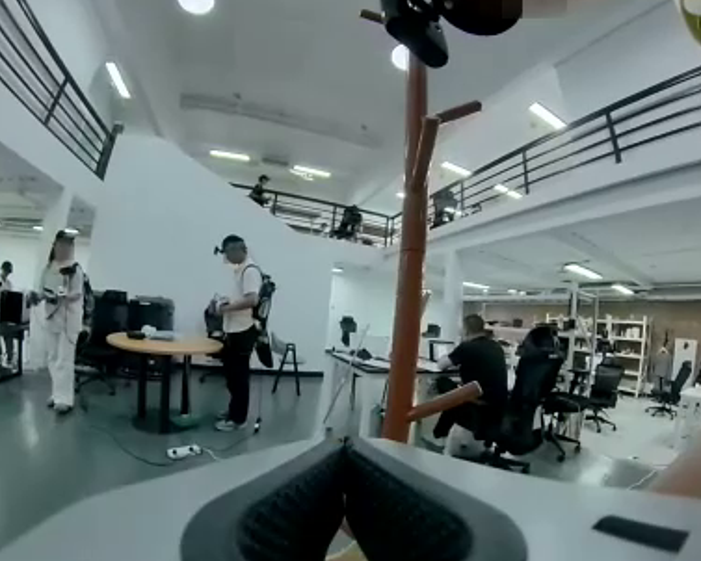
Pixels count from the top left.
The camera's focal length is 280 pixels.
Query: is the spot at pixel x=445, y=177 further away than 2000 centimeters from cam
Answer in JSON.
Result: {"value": false}
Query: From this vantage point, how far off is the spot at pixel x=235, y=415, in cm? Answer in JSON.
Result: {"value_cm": 231.6}
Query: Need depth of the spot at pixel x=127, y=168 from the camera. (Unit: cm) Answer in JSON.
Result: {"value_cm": 378.9}
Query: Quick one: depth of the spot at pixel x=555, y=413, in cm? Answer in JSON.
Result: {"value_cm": 249.3}
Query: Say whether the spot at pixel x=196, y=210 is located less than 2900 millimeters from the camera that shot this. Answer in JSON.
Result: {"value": false}
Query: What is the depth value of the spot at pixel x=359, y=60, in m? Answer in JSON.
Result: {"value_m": 5.085}
